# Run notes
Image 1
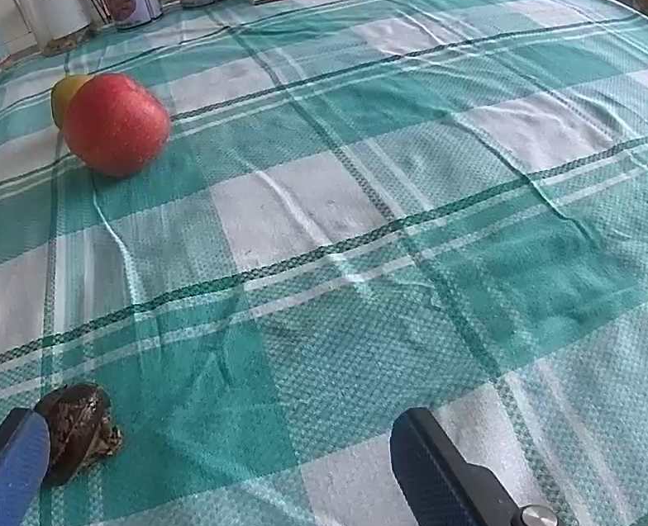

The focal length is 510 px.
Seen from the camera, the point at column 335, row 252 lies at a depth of 9.5 in.
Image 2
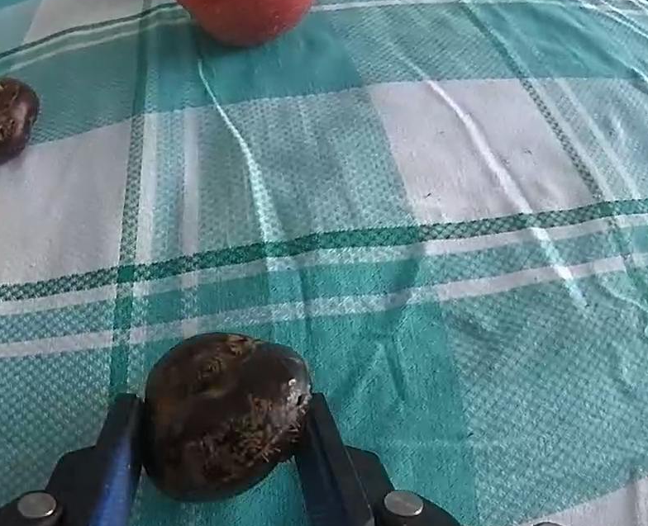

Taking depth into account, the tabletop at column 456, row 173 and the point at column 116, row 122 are 5.5 in apart.
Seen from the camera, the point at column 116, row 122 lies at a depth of 7.9 in.
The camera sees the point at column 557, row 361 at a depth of 5.6 in.
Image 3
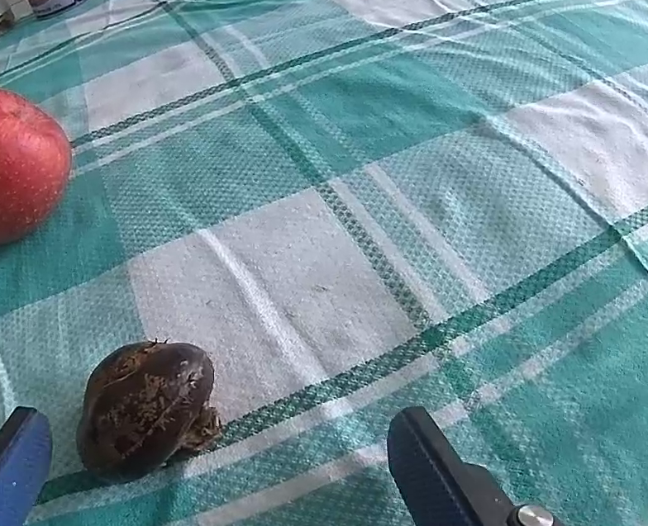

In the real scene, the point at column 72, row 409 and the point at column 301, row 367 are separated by 2.8 in, point to point.
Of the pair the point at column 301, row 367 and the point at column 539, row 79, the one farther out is the point at column 539, row 79.
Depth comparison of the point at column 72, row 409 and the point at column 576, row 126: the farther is the point at column 576, row 126.
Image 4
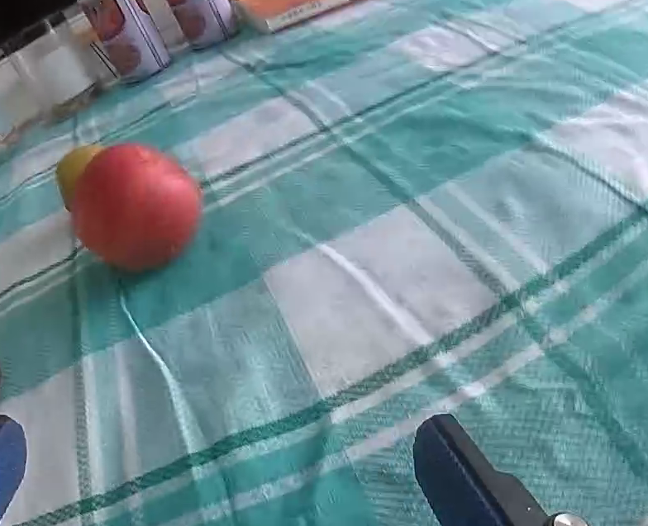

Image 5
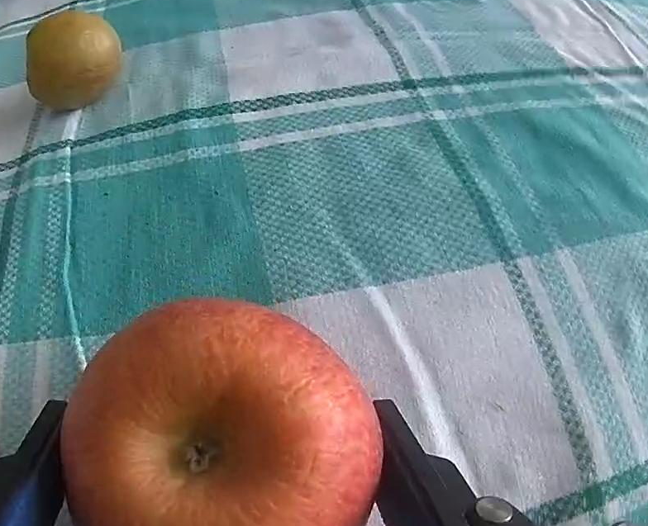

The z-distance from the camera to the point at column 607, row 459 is 4.8 in.
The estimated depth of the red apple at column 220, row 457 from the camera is 3.3 in.
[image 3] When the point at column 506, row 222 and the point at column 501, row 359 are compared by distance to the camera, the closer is the point at column 501, row 359.
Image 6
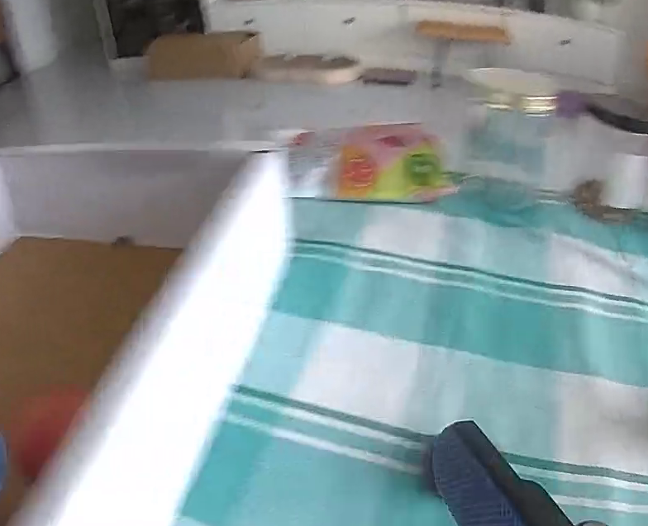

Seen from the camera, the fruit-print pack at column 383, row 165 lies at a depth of 19.5 in.
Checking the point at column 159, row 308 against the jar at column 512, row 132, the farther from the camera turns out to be the jar at column 512, row 132.
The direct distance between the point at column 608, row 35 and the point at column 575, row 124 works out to 93.4 in.
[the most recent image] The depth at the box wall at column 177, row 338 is 9.3 in.
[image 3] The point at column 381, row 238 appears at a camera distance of 6.9 in.
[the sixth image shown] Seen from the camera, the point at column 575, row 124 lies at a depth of 18.2 in.
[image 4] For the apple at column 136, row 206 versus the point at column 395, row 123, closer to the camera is the apple at column 136, row 206.
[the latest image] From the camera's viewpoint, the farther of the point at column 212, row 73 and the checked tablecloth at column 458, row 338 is the point at column 212, row 73.
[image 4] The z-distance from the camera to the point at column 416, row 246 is 8.6 in.
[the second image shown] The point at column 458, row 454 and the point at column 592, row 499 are 1.8 in apart.
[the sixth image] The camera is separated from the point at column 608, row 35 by 85.5 in.
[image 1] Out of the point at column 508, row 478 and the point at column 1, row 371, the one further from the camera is the point at column 1, row 371.
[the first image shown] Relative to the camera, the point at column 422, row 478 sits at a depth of 4.0 in.
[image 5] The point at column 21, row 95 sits 9.1 in from the camera.
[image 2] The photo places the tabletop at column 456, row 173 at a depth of 7.2 in.
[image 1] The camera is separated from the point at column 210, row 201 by 10.8 in.
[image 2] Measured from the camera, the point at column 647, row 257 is 6.5 in away.
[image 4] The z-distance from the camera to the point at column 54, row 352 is 9.0 in.
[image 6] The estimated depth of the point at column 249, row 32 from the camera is 105.2 in.
